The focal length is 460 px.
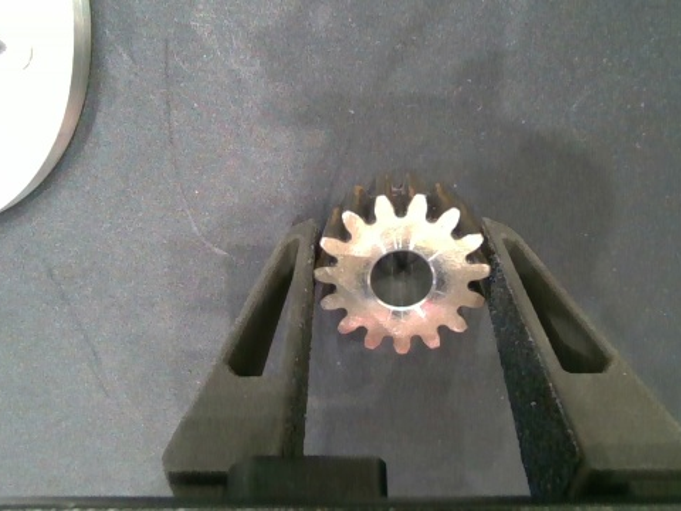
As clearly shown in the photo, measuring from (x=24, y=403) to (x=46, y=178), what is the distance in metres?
0.090

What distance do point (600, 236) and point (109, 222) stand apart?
141mm

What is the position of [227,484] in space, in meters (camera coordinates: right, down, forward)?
(-0.015, 0.031, 0.062)

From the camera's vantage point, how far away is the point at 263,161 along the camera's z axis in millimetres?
126

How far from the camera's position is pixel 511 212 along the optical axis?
0.125 metres

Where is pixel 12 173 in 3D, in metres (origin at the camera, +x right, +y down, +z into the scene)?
(-0.090, -0.022, 0.127)

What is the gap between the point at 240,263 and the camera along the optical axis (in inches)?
5.48

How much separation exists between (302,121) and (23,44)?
70 mm

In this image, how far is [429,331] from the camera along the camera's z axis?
0.375 ft

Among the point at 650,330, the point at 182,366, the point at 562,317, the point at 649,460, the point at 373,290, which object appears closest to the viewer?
the point at 649,460

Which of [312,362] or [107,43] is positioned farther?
[312,362]

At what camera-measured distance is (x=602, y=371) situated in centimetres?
7.6

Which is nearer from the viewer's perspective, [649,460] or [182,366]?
[649,460]

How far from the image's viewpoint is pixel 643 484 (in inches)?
2.42

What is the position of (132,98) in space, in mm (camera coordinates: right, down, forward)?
(-55, -42, 123)

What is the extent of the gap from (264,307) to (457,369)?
8.0cm

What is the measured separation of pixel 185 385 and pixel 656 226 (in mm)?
154

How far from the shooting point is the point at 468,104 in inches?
4.53

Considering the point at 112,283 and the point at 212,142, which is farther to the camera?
the point at 112,283

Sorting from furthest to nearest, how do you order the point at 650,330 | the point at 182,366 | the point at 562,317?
the point at 182,366
the point at 650,330
the point at 562,317

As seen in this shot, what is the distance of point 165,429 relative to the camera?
0.169 meters

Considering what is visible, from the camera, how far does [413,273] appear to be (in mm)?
114

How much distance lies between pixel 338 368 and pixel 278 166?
6.8cm
